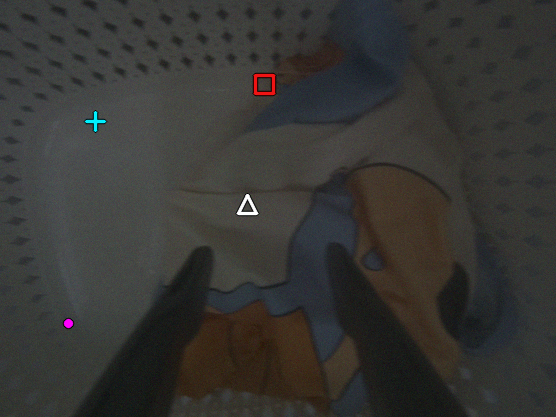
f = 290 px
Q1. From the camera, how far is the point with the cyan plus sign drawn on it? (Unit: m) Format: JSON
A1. {"answer_m": 0.171}

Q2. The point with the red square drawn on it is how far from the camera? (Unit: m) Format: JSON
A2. {"answer_m": 0.152}

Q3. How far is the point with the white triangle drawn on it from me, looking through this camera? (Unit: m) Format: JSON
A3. {"answer_m": 0.144}

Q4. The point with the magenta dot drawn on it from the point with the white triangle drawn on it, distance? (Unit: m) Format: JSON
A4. {"answer_m": 0.160}

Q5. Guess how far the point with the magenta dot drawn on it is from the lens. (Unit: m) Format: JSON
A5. {"answer_m": 0.193}

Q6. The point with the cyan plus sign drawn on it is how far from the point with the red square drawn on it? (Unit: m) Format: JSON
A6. {"answer_m": 0.107}

